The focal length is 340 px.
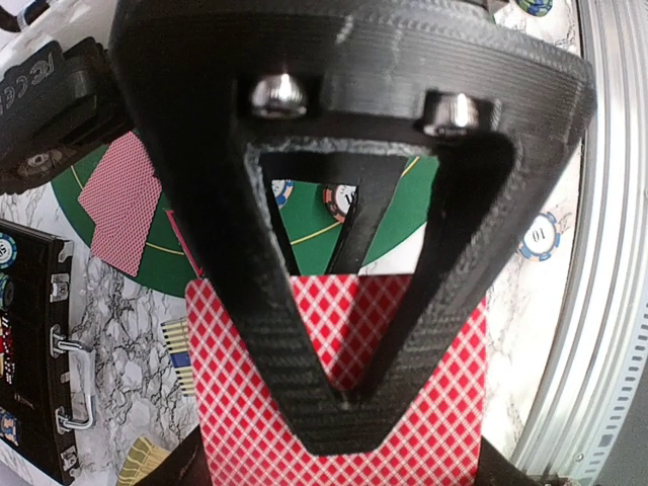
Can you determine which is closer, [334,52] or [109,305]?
[334,52]

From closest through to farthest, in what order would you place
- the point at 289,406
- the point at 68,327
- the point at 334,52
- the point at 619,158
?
the point at 334,52 → the point at 289,406 → the point at 619,158 → the point at 68,327

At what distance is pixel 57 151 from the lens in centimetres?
7.9

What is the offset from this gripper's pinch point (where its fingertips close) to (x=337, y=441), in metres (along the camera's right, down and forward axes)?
(0.000, -0.016, -0.035)

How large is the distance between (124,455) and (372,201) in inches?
14.56

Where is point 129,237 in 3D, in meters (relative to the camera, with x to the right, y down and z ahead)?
(-0.177, -0.011, 0.266)

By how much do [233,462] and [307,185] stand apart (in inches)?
8.29

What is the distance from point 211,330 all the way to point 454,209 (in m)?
0.051

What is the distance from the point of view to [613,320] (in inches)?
9.36

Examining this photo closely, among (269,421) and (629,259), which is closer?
(269,421)

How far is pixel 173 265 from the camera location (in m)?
0.263

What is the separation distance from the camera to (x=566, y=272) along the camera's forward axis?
24.1cm

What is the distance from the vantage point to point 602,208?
0.236 metres

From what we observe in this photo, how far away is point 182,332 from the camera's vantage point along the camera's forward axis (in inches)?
9.69

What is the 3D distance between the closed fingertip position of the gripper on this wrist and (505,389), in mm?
223

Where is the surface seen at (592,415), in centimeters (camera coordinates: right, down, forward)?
(25.8, 16.3, 24.0)

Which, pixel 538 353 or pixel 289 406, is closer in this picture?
pixel 289 406

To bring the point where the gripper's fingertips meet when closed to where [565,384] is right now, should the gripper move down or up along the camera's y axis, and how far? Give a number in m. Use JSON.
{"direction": "down", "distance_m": 0.068}

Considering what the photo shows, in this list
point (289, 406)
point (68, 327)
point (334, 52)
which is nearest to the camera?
point (334, 52)

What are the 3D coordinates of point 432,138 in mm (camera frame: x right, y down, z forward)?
(13, -15, 42)

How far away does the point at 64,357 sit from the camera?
27.0 cm

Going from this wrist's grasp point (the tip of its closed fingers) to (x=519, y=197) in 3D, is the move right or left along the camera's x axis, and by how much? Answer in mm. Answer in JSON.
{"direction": "right", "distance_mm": 26}

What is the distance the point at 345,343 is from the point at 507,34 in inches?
2.21

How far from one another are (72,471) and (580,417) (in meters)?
0.555

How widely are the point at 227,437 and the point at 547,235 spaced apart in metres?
0.241

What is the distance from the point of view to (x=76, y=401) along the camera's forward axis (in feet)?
0.915

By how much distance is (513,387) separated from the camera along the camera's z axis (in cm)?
24.6
